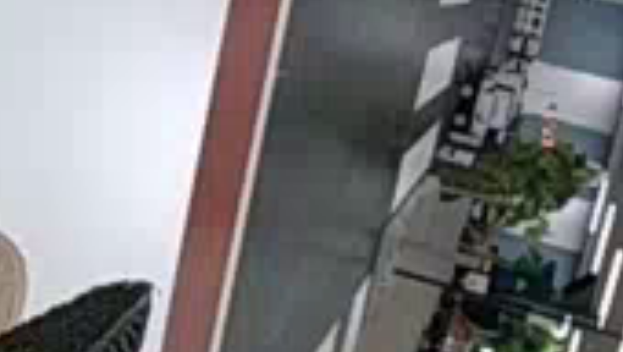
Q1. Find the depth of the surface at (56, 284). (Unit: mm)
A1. 494 millimetres.

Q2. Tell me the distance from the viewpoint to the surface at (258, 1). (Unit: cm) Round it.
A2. 287 centimetres.

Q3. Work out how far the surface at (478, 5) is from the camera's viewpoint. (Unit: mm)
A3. 8730 millimetres.

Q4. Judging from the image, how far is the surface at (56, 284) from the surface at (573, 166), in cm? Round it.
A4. 949 centimetres.

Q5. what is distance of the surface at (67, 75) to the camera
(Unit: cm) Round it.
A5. 44 centimetres.

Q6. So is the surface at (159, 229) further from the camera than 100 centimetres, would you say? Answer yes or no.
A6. No.

